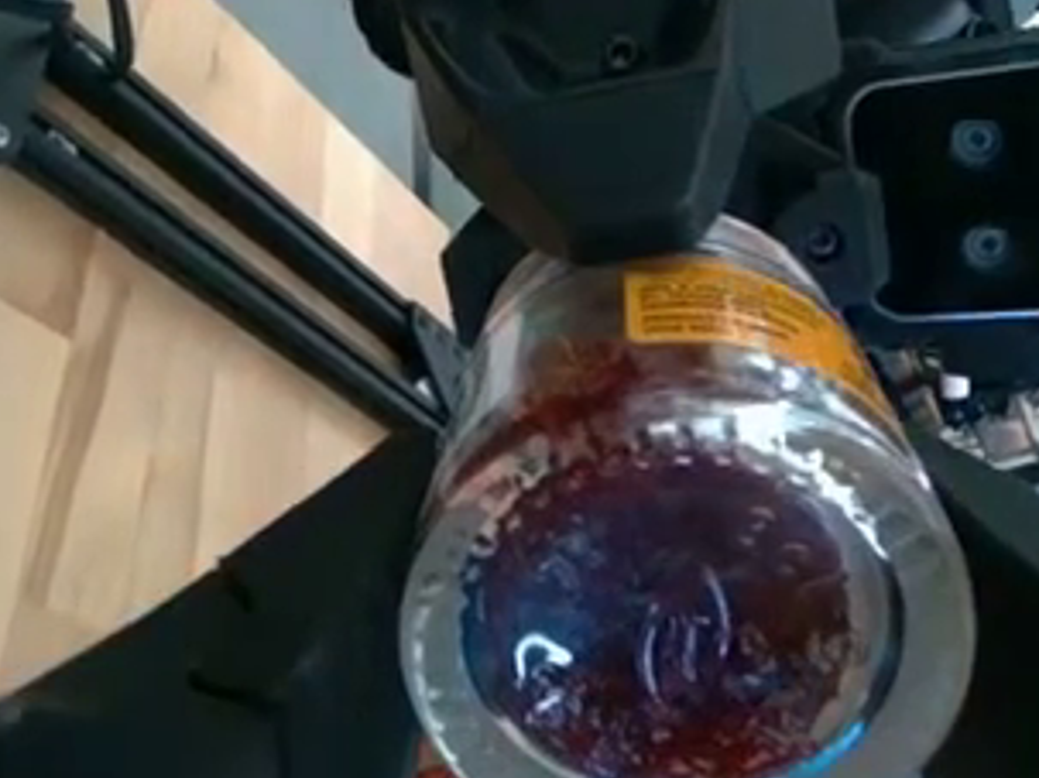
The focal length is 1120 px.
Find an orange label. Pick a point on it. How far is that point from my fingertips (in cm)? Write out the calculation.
Where the fingertips would meet: at (673, 480), depth ≈ 10.9 cm
Orange label: at (701, 299), depth ≈ 9.0 cm
Ahead = object depth - fingertip depth = 9.0 - 10.9 = -1.9 cm
Right of the fingertips ≈ 0.0 cm
Down from the fingertips ≈ -1.8 cm
Straight-line distance = √(ahead² + right² + down²) = √((-1.9)² + 0.0² + (-1.8)²) = 2.6 cm
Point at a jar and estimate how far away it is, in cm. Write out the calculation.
Position in the image: (687, 604)
Edges: (405, 605), (934, 503)
Size in pixels = √((934 - 405)² + (605 - 503)²) = 539 px
Actual size ≈ 3.7 cm
Depth = focal length · actual size / size in pixels = 1120 · 3.7 / 539 = 7.7 cm
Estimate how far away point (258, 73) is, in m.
0.623
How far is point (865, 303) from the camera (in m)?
0.193
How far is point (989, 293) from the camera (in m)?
0.189
